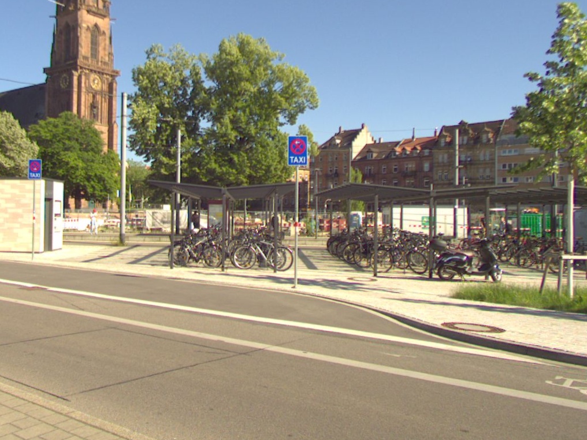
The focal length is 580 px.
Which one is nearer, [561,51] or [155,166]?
[561,51]

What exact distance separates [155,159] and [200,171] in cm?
575

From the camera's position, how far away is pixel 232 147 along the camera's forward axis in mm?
63799

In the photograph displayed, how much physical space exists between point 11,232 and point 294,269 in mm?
10984

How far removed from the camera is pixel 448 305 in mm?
11181

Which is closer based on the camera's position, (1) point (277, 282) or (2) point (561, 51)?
(2) point (561, 51)

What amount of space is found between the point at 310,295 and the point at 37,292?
5488mm

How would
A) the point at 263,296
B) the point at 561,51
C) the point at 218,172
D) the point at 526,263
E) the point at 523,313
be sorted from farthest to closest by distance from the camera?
the point at 218,172, the point at 526,263, the point at 561,51, the point at 263,296, the point at 523,313

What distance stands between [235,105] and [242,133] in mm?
3086

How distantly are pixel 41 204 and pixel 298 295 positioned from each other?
1361 cm

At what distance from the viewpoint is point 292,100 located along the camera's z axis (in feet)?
204

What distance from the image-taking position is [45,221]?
21.9 metres

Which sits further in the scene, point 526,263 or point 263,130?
point 263,130

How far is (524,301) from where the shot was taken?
39.6 feet

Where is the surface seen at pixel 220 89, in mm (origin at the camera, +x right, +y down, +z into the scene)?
(-7541, -13150, 59222)

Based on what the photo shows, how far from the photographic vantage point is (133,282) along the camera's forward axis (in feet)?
42.7

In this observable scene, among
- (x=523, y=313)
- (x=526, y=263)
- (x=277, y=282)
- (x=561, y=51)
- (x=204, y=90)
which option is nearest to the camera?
(x=523, y=313)

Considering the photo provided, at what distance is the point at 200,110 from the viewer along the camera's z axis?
219ft

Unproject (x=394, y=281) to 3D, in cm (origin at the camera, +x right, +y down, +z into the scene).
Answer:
(258, 158, 1615)

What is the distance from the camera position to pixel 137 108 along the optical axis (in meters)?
59.7

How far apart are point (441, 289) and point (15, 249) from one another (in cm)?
1510

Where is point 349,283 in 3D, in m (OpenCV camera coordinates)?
(1.32, 1.55, 15.01)

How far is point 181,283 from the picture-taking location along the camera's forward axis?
1301cm
